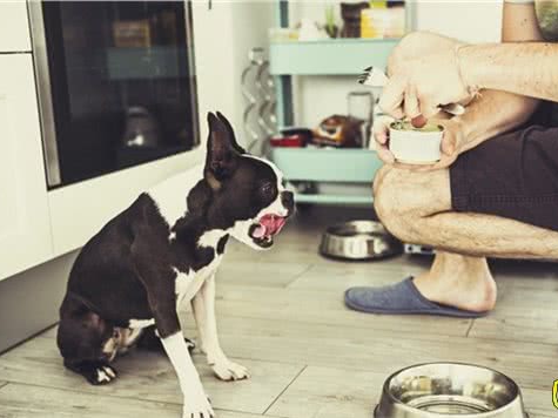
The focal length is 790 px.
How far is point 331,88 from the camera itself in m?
3.00

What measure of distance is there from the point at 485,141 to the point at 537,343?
18.3 inches

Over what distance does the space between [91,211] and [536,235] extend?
1.07m

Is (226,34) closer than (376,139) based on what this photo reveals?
No

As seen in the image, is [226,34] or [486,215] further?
[226,34]

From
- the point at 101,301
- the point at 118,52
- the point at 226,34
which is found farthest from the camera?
the point at 226,34

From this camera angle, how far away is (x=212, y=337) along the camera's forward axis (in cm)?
162

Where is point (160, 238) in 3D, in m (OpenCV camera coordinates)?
(-0.22, 0.05, 1.46)

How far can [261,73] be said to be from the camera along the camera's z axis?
9.76 ft

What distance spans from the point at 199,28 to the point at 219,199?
3.95 feet

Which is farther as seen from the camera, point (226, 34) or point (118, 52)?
point (226, 34)

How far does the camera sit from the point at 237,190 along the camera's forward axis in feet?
4.61

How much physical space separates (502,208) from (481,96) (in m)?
0.30

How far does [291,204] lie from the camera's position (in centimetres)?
143

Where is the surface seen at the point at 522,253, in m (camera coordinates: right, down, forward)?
(0.53, 0.10, 1.72)

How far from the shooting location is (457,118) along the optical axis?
1785mm

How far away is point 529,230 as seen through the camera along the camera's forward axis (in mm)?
1683

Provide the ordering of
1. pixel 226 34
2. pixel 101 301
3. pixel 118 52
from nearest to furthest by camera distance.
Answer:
pixel 101 301 → pixel 118 52 → pixel 226 34

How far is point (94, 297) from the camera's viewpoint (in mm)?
1600

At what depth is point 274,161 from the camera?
107 inches

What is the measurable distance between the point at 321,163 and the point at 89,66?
2.82 feet

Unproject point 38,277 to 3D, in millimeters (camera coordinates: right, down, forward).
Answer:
(-592, 169, 1967)

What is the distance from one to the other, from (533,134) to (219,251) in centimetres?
76
